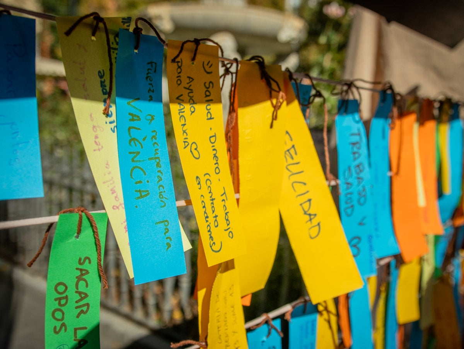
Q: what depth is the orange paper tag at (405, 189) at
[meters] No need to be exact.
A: 0.53 meters
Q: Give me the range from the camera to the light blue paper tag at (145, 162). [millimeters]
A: 320 millimeters
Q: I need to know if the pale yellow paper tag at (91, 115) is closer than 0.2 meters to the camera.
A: No
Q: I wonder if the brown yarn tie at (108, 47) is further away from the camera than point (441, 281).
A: No
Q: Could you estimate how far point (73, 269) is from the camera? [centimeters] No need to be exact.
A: 32 centimeters
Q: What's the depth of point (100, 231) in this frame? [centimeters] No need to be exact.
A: 33 centimeters
